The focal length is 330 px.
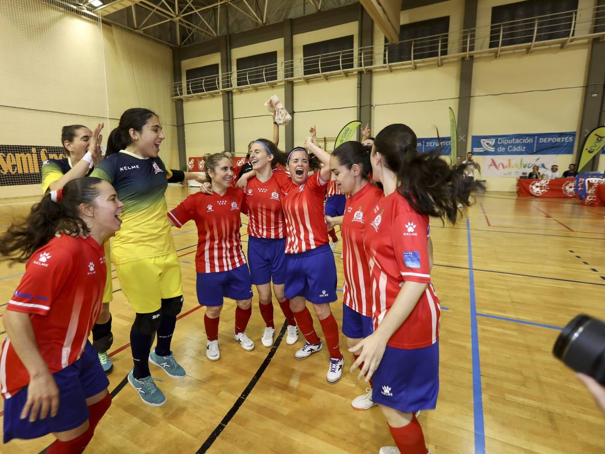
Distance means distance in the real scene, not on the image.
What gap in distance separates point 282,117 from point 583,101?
16.2 metres

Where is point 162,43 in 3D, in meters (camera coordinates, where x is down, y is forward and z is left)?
(-12.45, 21.79, 9.51)

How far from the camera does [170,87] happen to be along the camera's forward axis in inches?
899

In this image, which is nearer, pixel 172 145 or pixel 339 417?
pixel 339 417

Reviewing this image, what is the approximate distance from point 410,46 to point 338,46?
12.3ft

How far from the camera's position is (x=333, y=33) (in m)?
17.6

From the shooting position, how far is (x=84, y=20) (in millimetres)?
16180

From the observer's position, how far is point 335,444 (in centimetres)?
213

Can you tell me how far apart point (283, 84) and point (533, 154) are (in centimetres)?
1315

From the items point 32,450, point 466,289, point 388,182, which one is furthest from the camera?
point 466,289

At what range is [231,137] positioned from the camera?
21.3m

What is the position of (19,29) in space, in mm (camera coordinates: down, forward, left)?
(-8666, 13798, 12413)

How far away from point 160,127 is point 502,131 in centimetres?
1658

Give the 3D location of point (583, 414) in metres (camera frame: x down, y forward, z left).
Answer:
(1.32, 2.40, -1.97)

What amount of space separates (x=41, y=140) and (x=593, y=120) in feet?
79.9

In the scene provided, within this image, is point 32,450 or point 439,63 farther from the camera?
point 439,63

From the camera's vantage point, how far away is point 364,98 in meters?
17.1

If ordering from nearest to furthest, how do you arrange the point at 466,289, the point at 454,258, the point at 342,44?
1. the point at 466,289
2. the point at 454,258
3. the point at 342,44

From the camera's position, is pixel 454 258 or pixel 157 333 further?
pixel 454 258

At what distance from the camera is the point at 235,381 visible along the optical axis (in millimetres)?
2739

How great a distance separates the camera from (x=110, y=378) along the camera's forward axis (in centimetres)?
279

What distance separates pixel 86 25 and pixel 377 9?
14568 mm

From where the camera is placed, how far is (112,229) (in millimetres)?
1689
